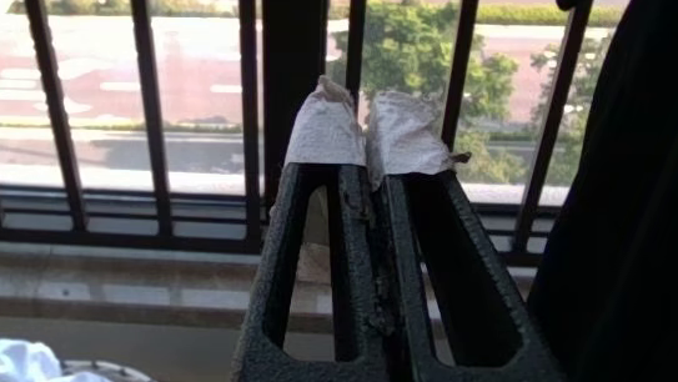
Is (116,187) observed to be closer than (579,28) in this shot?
No

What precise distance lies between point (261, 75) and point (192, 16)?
0.12m

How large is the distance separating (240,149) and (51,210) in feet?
1.01

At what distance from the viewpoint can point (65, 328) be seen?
4.108 feet

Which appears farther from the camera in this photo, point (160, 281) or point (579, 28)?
point (160, 281)

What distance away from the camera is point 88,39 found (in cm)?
102.7

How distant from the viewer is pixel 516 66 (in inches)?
41.41

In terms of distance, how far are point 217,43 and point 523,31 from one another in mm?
386

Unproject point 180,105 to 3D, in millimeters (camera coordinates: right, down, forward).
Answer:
(-220, -119, 1120)

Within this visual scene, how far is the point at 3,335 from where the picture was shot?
49.87 inches

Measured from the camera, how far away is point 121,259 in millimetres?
1247

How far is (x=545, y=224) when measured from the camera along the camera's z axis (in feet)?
3.97

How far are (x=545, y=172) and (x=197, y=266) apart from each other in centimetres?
52.6

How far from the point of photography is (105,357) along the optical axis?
4.249 feet

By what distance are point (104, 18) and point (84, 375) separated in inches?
17.57

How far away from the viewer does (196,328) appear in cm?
125.0

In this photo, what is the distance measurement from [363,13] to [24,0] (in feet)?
1.34

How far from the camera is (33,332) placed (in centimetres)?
126.2

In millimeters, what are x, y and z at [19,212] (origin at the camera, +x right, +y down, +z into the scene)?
(-484, 32, 1220)

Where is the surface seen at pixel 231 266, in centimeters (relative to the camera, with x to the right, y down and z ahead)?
(-16.4, 11.3, 124.6)
